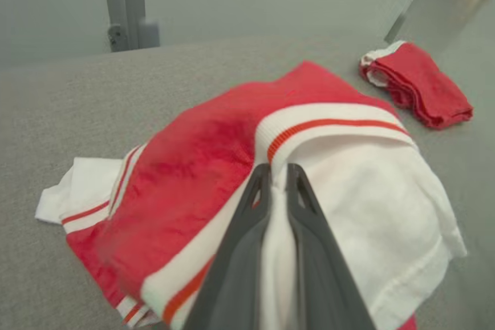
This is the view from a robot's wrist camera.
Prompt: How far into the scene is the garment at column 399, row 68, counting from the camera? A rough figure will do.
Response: It's about 39 cm away.

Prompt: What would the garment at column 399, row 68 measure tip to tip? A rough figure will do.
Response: Approximately 16 cm.

